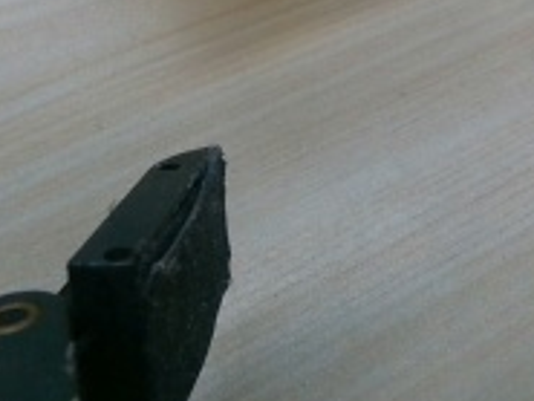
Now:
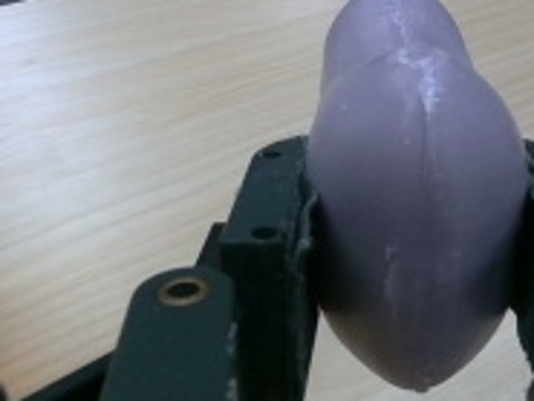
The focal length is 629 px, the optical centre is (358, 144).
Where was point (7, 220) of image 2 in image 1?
out of view
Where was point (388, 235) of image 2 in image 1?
moved
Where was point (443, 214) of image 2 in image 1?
moved
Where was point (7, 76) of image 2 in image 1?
out of view
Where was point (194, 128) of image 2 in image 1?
out of view
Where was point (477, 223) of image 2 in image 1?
moved
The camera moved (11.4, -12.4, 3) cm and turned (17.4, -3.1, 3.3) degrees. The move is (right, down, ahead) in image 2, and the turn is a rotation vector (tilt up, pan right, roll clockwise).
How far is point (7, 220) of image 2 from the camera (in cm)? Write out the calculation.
Match in image 1: out of view, so can't triangulate
Estimated depth ≈ 28.0 cm
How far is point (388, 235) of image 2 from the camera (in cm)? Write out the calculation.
Match in image 1: it moved, so can't triangulate
Estimated depth ≈ 8.1 cm
